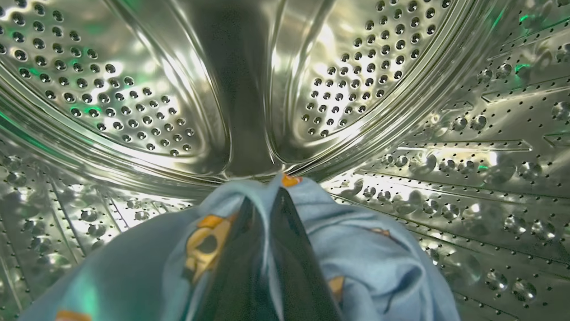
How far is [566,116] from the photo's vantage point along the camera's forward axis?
0.654 ft

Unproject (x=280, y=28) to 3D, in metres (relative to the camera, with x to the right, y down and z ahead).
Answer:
(-0.004, -0.115, 0.234)

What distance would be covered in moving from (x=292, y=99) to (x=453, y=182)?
0.570 ft

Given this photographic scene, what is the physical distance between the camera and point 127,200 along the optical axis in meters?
0.30

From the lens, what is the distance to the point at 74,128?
290 millimetres

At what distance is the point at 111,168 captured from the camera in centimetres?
31.2

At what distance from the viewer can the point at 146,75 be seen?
26.7 centimetres

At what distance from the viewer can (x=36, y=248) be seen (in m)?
0.21

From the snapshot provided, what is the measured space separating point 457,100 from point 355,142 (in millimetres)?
116

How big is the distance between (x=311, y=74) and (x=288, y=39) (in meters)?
0.05

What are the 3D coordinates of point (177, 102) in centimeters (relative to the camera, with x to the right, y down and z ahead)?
(-11.6, -6.3, 29.0)

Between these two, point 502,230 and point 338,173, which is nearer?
point 502,230

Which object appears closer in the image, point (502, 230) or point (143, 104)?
point (502, 230)

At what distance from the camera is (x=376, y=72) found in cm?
30.5

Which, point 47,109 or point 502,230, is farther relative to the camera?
point 47,109

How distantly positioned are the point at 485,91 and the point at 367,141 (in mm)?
128

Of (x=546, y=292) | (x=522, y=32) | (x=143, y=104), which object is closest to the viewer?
(x=546, y=292)

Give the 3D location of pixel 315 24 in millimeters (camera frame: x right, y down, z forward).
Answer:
(28, -122, 243)

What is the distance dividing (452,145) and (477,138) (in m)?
0.02

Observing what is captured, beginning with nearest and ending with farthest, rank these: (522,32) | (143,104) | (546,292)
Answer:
(546,292) < (522,32) < (143,104)

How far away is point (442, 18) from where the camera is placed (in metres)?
0.28

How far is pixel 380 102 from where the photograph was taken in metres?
0.33

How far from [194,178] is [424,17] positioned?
0.32 metres
